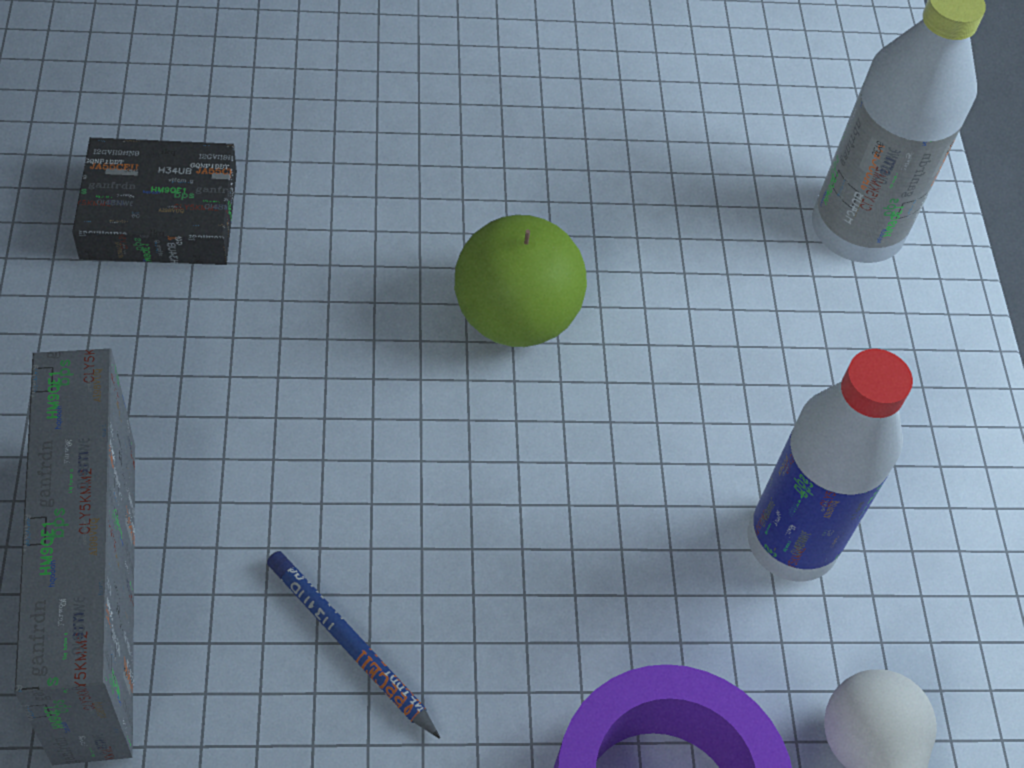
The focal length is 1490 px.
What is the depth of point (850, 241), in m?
0.92
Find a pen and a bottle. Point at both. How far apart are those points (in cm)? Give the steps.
Pen: at (351, 642), depth ≈ 75.2 cm
Bottle: at (899, 134), depth ≈ 83.7 cm
Gap across the image ≈ 40.4 cm
Depth gap = 83.7 − 75.2 = 8.5 cm
Straight-line distance = √(gap across the image² + depth gap²) = √(40.4² + 8.5²) = 41.3 cm
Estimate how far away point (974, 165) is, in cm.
181.7
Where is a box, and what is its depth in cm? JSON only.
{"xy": [78, 560], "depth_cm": 67.1}
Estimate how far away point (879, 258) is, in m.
0.93
